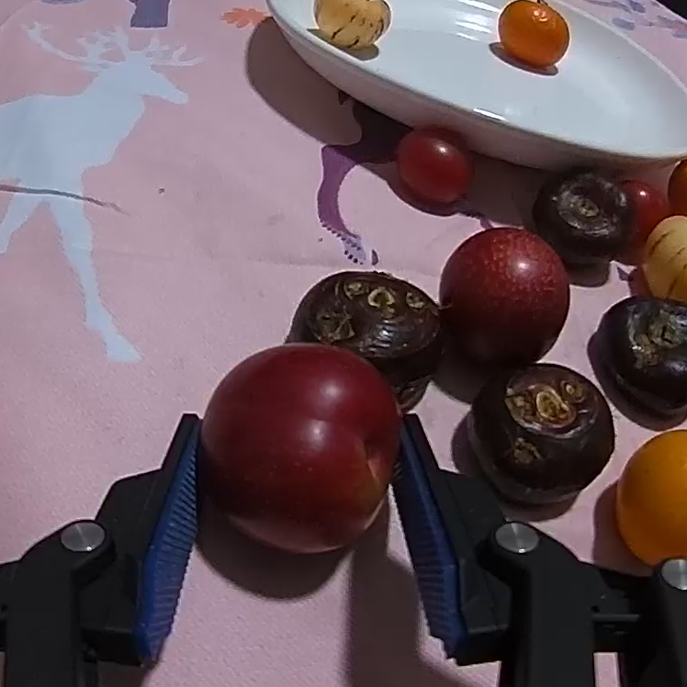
Prompt: What is the Euclidean distance between the red apple at (x=298, y=443) and the white plate at (x=609, y=107)? Round it.
Response: About 0.30 m.

Prompt: The red apple at (x=298, y=443) and the white plate: which of them is farther from the lens?
Response: The white plate, by depth.

Prompt: How wide is the red apple at (x=298, y=443), for grasping purposes? Round it.
Response: About 0.04 m.

